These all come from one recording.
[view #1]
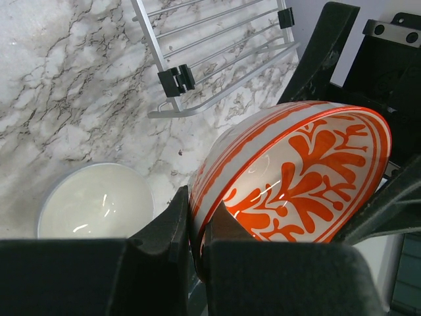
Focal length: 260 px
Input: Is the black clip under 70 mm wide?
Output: yes
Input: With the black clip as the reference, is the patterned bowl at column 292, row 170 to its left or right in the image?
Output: right
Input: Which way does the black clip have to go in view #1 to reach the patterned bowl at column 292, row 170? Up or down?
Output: down
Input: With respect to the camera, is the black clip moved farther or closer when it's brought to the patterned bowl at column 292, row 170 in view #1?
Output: closer
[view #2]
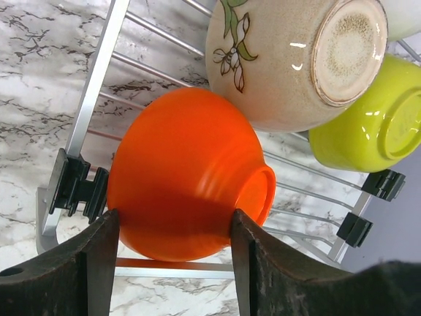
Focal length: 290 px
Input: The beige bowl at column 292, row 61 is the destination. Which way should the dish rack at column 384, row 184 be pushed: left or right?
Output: left
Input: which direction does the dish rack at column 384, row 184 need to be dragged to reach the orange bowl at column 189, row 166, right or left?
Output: left
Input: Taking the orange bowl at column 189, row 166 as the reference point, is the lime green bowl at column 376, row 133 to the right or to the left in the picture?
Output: right
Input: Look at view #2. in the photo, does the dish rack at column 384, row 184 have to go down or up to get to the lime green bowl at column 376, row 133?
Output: up
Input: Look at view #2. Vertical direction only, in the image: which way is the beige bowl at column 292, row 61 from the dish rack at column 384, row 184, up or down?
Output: up
